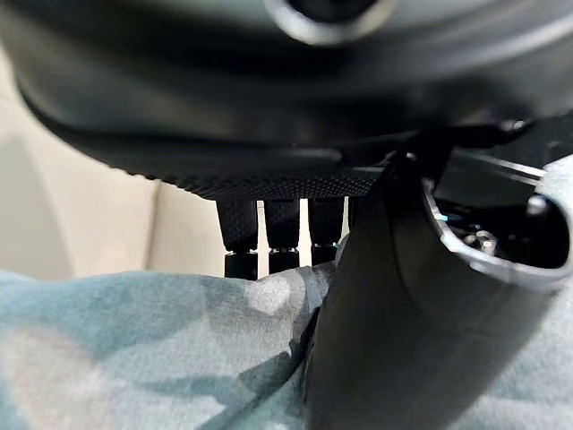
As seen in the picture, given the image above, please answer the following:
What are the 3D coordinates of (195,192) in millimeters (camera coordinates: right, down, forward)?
(-35, -11, 91)

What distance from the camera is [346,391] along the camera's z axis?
0.09 metres

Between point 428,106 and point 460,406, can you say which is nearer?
point 428,106

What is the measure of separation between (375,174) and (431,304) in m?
0.04

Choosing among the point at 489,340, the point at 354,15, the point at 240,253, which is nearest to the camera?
the point at 354,15

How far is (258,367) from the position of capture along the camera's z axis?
0.308 feet

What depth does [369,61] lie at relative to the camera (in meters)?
0.05

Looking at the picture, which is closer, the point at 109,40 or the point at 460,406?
the point at 109,40

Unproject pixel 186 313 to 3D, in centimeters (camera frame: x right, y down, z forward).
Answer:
(-4.1, 3.2, 9.8)

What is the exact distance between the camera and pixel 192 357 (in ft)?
0.31

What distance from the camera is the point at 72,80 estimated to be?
0.174 ft

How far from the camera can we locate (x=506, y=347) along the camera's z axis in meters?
0.07

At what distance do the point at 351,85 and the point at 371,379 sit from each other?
79mm

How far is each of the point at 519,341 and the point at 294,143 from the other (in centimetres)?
7.6

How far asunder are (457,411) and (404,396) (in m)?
0.02

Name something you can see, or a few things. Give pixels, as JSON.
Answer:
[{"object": "grey cloth", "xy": [135, 350]}]

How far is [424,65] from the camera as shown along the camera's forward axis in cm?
5.0

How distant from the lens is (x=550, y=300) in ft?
0.21
